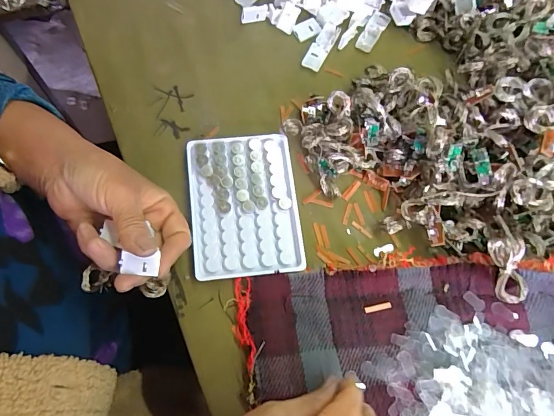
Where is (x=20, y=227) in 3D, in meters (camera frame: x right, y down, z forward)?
(-0.210, 0.016, 0.310)

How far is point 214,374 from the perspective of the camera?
12.40 inches

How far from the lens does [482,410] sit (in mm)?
305

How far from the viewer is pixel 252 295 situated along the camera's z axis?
1.087 feet

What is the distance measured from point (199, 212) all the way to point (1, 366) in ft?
0.591

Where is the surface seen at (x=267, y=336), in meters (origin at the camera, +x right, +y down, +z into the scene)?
(-0.008, 0.102, 0.315)

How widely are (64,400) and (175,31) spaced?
35.9 centimetres

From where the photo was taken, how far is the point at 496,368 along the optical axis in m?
0.317

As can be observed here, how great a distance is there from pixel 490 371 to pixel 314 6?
0.368 m

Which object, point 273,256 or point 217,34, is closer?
point 273,256

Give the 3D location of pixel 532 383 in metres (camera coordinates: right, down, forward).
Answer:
(0.191, 0.132, 0.315)

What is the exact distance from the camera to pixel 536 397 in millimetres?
310

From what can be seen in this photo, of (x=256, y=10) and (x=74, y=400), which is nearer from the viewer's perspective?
(x=74, y=400)

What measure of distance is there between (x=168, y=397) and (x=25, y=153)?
1.007 feet

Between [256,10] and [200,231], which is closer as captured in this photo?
[200,231]

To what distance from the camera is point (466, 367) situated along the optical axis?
31.5 cm

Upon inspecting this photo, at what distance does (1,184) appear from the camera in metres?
0.285

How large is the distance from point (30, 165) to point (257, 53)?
0.248 metres

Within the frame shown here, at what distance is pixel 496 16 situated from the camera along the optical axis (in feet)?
1.317

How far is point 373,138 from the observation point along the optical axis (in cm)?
36.1

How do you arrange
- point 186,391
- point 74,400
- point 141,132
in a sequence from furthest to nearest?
point 186,391 → point 141,132 → point 74,400

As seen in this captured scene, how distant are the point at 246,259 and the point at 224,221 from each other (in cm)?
3.9

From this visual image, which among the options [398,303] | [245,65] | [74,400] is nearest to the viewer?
[74,400]
